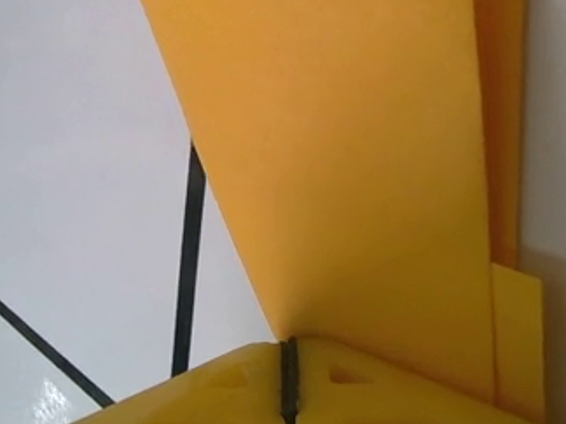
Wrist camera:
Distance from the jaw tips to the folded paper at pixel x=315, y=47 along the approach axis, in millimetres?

6 millimetres

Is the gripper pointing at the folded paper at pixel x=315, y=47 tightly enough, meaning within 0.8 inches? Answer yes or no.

no

